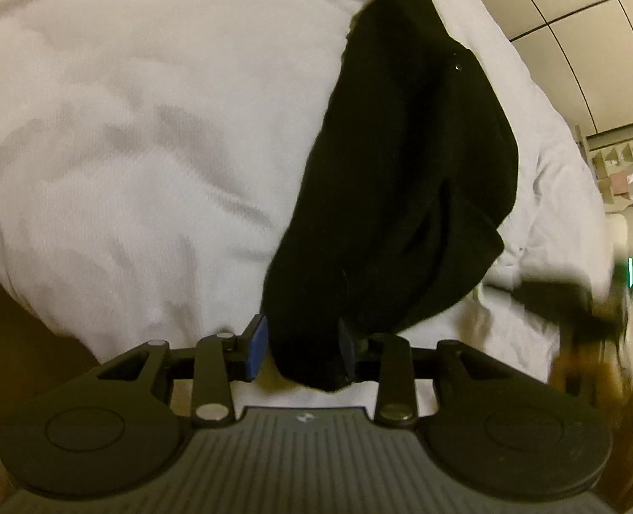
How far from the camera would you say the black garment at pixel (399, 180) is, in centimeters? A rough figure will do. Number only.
27
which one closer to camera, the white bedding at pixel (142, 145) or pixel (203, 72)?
white bedding at pixel (142, 145)
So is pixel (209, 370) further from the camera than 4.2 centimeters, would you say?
Yes
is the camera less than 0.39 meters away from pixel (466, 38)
No
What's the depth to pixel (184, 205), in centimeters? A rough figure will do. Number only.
16
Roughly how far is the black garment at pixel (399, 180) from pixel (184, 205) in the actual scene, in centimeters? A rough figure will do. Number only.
19
